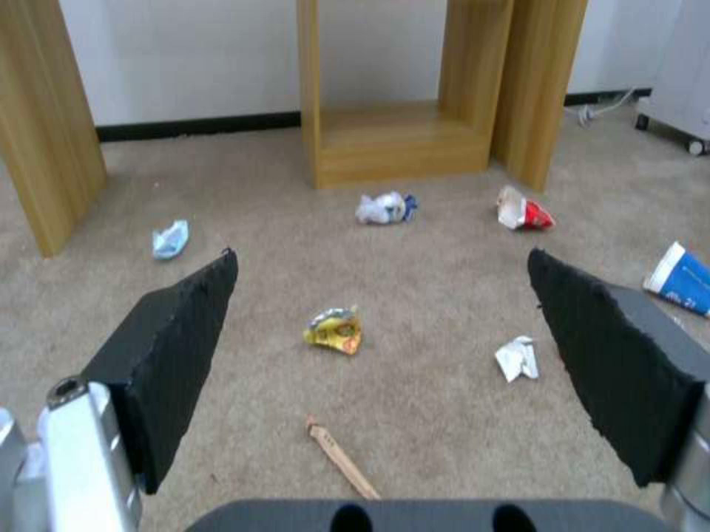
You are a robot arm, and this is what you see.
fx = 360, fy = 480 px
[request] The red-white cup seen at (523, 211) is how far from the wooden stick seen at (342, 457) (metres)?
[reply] 0.671
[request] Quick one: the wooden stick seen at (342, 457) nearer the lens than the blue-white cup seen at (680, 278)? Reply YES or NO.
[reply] YES
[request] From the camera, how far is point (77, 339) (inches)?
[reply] 25.3
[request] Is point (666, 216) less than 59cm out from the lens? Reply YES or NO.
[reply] NO
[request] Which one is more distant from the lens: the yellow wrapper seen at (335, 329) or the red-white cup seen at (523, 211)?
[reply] red-white cup
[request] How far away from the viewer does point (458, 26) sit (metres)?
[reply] 1.220
